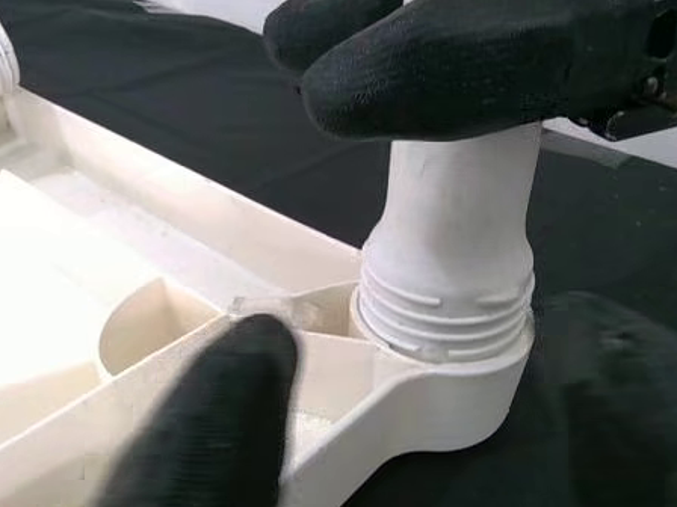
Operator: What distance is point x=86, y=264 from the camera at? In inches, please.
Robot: 9 inches
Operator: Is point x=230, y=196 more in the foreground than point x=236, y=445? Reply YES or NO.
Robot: NO
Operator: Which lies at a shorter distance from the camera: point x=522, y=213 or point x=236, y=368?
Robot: point x=236, y=368
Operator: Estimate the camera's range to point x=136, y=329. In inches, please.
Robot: 8 inches
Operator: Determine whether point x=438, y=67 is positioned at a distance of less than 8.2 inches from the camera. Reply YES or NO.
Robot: YES
